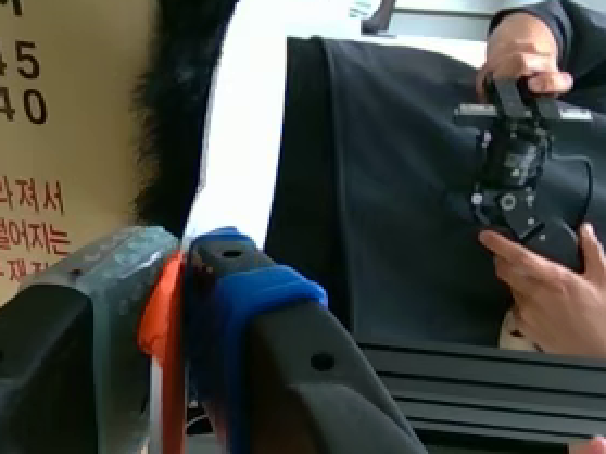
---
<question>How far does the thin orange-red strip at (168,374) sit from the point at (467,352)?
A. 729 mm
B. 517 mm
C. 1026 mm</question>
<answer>A</answer>
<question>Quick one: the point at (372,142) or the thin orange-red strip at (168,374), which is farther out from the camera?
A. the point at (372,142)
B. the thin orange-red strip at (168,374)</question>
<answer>A</answer>
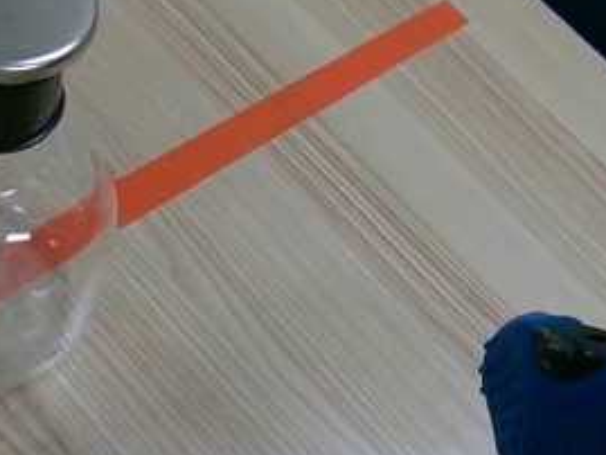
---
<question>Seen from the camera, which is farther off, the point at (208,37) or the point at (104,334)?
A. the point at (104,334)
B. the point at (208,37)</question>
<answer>B</answer>
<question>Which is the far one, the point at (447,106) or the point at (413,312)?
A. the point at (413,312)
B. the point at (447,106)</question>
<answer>B</answer>
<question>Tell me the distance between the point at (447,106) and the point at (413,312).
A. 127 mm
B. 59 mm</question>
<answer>A</answer>
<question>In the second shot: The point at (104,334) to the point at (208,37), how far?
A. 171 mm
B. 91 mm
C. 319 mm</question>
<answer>A</answer>
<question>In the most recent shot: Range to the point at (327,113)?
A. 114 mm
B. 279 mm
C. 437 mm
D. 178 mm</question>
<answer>C</answer>
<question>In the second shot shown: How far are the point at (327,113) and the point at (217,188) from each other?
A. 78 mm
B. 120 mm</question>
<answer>A</answer>
